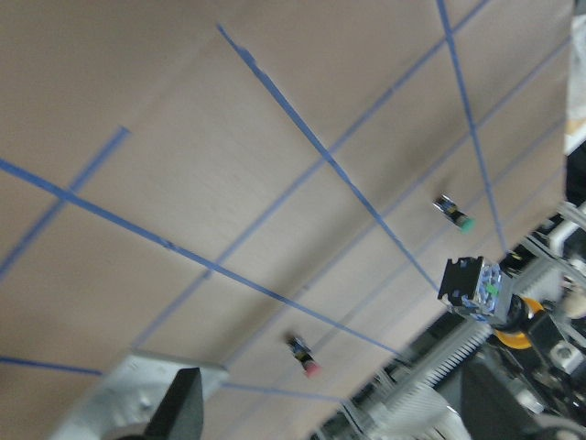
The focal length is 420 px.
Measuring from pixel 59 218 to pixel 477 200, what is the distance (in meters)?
0.56

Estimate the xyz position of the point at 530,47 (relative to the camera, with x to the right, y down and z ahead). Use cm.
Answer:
(30.3, -22.4, 54.5)

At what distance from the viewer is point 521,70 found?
55.6 centimetres

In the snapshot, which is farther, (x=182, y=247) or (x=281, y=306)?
(x=281, y=306)

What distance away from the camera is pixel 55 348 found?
463 millimetres

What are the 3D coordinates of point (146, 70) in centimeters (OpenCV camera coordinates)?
(-13.1, -13.3, 37.2)

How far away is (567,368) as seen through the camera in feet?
1.43

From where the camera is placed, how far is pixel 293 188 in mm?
495

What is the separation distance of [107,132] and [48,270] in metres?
0.15

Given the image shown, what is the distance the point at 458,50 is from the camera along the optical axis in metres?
0.50

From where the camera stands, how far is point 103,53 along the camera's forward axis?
353 mm

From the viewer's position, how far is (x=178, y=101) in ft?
1.30

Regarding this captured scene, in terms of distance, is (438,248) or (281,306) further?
(438,248)

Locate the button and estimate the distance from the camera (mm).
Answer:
(512, 327), 471 mm

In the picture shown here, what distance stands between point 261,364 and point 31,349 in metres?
0.30

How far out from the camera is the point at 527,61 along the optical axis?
553mm

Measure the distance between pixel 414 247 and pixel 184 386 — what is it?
1.814ft

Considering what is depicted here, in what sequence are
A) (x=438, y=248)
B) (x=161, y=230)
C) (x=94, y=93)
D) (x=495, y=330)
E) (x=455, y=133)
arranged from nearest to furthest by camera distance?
(x=94, y=93) → (x=161, y=230) → (x=495, y=330) → (x=455, y=133) → (x=438, y=248)
